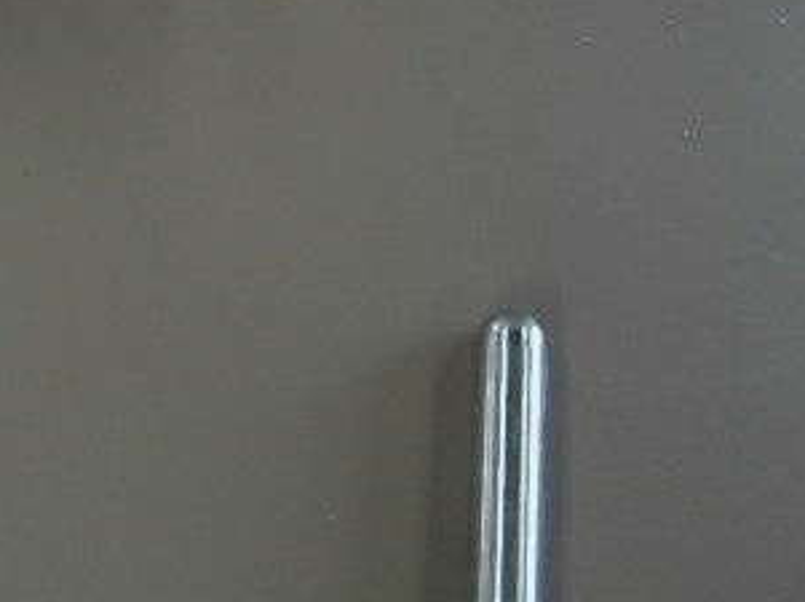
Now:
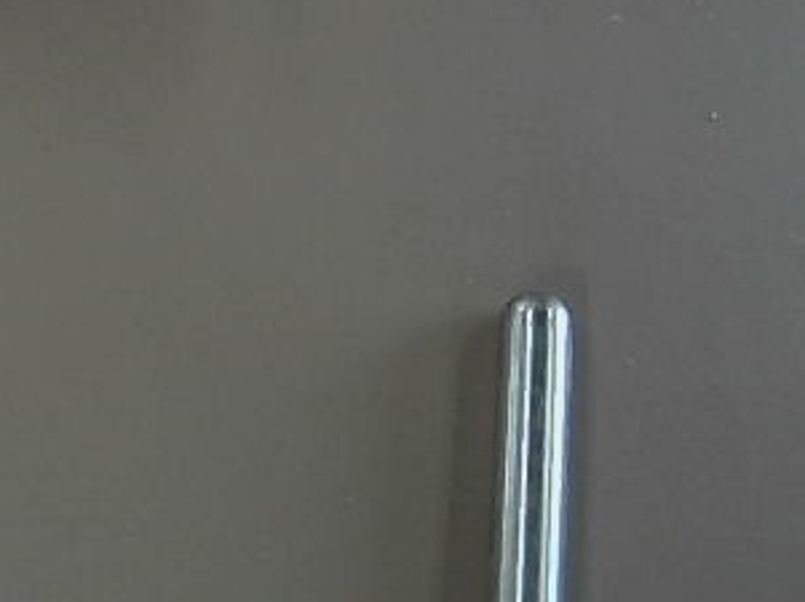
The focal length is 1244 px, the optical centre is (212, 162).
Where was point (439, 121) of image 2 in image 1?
[414, 143]
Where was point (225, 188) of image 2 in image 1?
[204, 212]
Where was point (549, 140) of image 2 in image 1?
[523, 160]
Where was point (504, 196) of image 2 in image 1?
[479, 216]
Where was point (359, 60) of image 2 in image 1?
[334, 83]
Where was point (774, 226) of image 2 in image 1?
[746, 241]
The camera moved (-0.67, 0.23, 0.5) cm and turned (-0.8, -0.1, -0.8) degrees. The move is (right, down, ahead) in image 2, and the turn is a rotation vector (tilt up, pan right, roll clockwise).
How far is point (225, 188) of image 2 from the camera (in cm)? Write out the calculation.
In image 1: (204, 212)
Lens distortion: small
Without the rotation = (204, 212) rotated by (0.8, 0.1, 0.8) degrees = (206, 195)
Disparity in x = 206 - 225 = -19 px
Pixels from centre = 206 - 212 = -6 px
Depth = (focal length · move right - pixels from centre · move ahead) / disparity = (1244 · (-0.67) - (-6) · 0.5) / (-19) = (-833.48 - (-3)) / (-19) = -830.48 / (-19) = 43.7 cm
